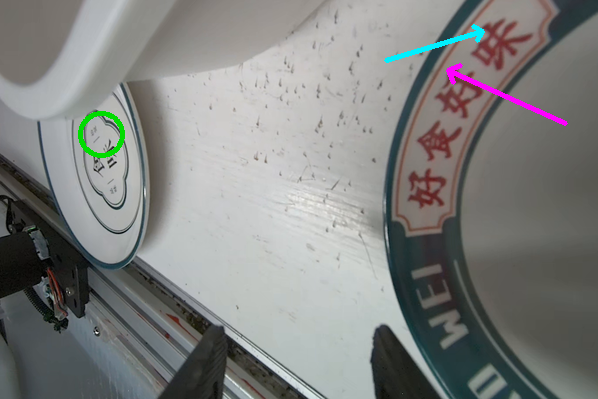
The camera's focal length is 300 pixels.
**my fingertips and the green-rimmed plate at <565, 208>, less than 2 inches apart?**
No.

